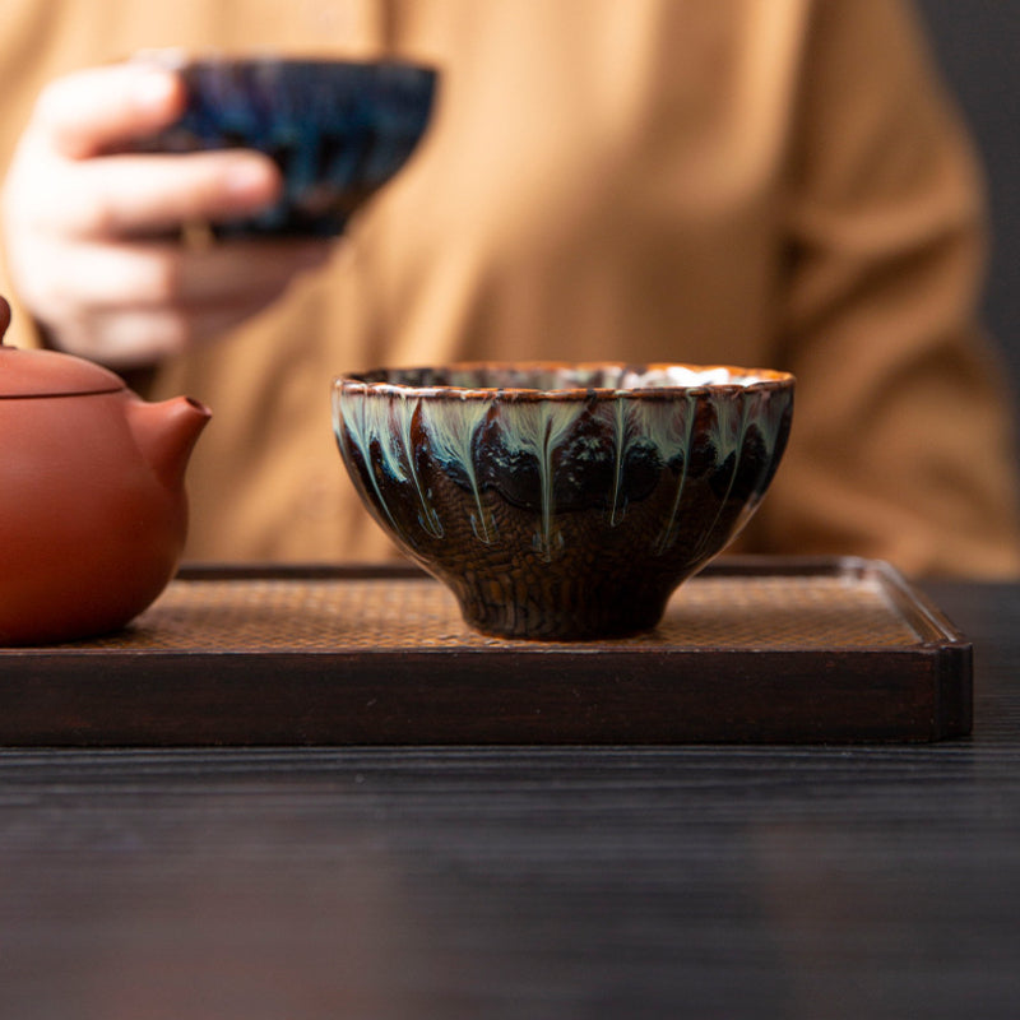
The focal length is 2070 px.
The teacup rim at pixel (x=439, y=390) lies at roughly 40.9 centimetres from the camera.
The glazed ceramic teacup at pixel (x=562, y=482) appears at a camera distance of 40.9 centimetres.
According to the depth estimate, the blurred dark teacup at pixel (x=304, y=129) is 52.5 centimetres from the camera.
